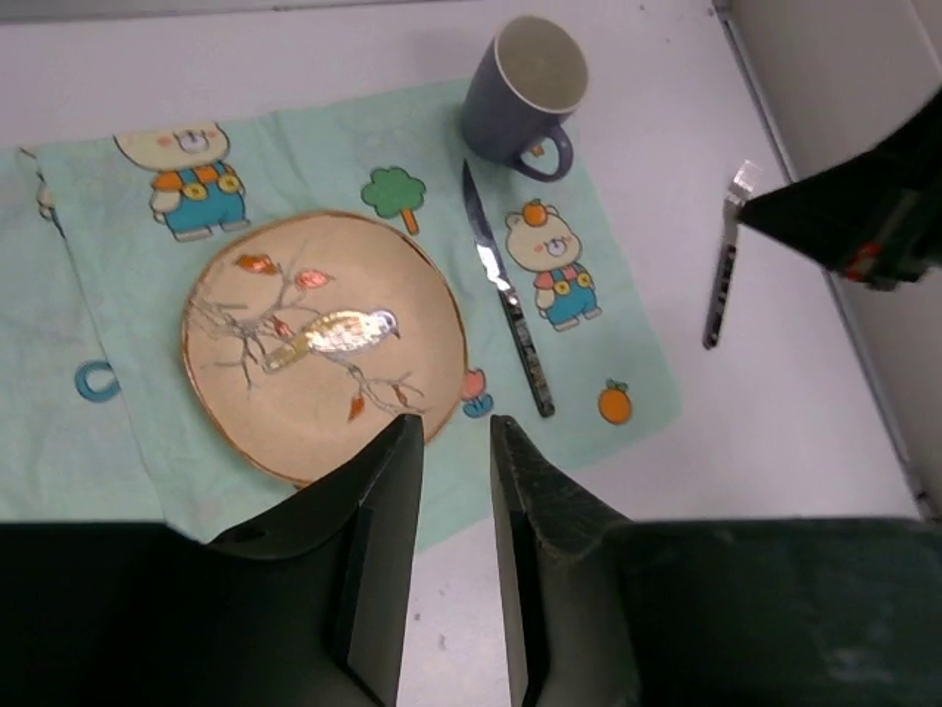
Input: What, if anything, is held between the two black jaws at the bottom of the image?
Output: Nothing; they are empty.
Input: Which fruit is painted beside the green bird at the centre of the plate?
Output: No fruit; leafy branches surround a white-and-gold bird.
Input: How far left or right should I steer the arm to line up with the plate at (324, 346)? I need it in inches. Count left as positive.
Output: 4.1
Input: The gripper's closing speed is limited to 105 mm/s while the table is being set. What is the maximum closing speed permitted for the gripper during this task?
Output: The maximum permitted closing speed is 105 mm/s.
Input: How far does the TCP still need to travel forward to reach the level of the plate at (324, 346)? I need it in inches.
Output: 7.7
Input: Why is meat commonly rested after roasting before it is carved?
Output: Resting helps the meat retain its juices when it is carved.
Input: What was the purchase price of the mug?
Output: The photo cannot show its price.
